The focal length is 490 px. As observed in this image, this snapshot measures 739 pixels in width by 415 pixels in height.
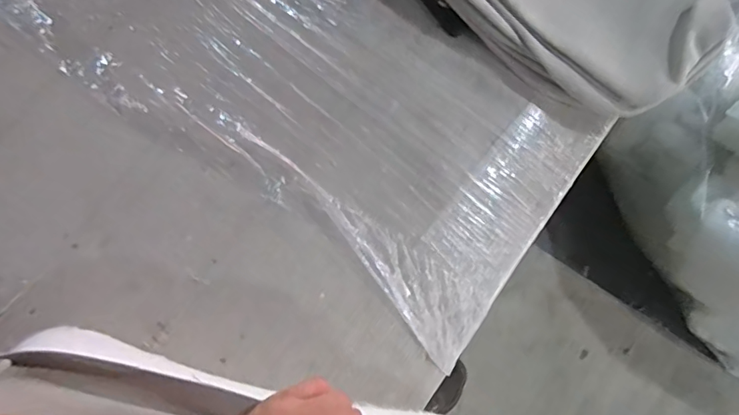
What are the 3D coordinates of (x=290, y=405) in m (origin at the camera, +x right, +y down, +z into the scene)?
(-0.059, 0.149, 0.385)

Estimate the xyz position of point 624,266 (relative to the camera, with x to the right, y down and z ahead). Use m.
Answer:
(0.651, 0.148, 1.249)

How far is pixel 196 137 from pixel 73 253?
0.604 ft

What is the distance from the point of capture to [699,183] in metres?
1.003

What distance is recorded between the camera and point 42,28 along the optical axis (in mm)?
608

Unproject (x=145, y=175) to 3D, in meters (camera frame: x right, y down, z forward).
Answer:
(-0.258, -0.039, 0.577)

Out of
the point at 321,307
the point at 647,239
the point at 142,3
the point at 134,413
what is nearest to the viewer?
the point at 134,413

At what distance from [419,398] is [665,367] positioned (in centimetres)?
101.8

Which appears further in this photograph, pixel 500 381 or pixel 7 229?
pixel 500 381

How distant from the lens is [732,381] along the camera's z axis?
1.238m

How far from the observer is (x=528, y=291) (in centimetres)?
128.2

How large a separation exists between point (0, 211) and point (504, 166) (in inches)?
22.92

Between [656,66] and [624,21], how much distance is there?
6.5cm

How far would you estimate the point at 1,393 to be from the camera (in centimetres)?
43.7

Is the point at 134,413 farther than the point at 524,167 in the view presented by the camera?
No

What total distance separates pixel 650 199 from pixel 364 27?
89.1 centimetres

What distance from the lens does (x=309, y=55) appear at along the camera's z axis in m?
0.612

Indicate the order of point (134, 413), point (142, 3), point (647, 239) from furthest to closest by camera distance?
point (647, 239), point (142, 3), point (134, 413)

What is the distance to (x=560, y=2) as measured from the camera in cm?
56.6

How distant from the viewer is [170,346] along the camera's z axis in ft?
1.793

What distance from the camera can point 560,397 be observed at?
1246 mm

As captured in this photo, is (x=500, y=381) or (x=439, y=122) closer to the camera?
(x=439, y=122)

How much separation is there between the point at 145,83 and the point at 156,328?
0.290 metres
